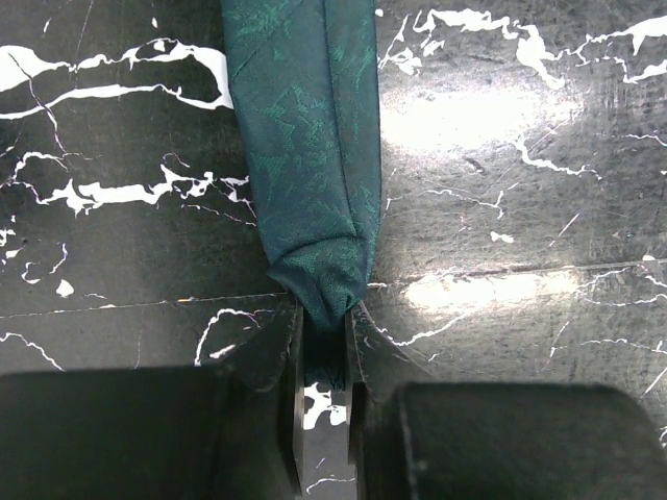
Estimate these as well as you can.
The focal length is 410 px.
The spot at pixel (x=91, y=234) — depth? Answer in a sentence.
From where the picture was taken, the spot at pixel (x=91, y=234) is about 5.9 in away.
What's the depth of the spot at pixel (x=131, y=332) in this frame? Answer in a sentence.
The depth of the spot at pixel (x=131, y=332) is 6.2 in.
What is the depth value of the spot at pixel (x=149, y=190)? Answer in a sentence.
The range from the camera to the spot at pixel (x=149, y=190) is 5.8 in.
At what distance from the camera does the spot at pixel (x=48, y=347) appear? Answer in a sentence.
The spot at pixel (x=48, y=347) is at a depth of 6.3 in.
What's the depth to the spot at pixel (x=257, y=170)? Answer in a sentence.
Relative to the camera, the spot at pixel (x=257, y=170) sits at a depth of 5.3 in.
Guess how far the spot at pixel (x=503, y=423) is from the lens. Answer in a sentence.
Measured from the camera, the spot at pixel (x=503, y=423) is 1.2 in away.
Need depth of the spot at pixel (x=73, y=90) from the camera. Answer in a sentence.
The camera is separated from the spot at pixel (x=73, y=90) by 5.5 in.
